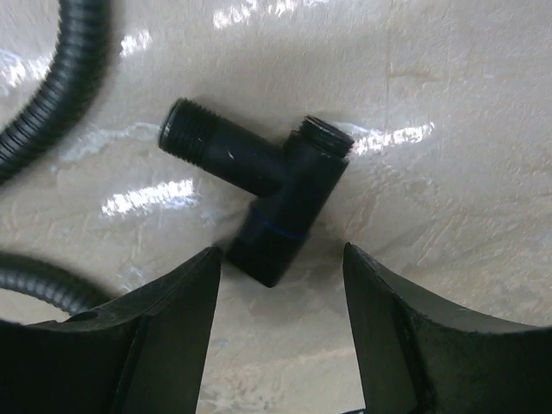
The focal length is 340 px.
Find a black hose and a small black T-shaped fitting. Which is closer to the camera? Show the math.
Black hose: pixel (43, 280), depth ≈ 14.4 cm
Small black T-shaped fitting: pixel (294, 177), depth ≈ 12.4 cm
Depths: 12.4 < 14.4
Answer: small black T-shaped fitting
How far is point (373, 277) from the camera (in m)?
0.103
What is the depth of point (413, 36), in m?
0.118
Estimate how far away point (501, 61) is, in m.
0.123
